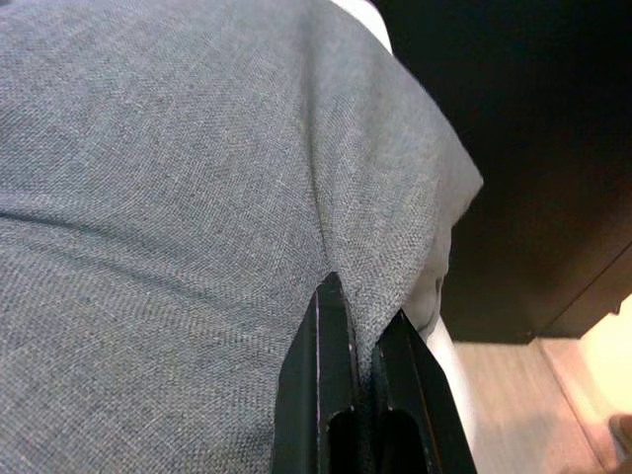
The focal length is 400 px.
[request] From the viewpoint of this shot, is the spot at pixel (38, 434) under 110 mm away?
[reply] Yes.
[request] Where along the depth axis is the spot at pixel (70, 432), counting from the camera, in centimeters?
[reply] 7.9 cm.
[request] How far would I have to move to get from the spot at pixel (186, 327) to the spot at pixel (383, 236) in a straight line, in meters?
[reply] 0.054 m.
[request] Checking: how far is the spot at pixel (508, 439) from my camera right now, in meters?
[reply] 0.880 m.
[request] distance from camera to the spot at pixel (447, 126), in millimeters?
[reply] 158 mm.
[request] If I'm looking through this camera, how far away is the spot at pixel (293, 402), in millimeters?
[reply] 69 mm.
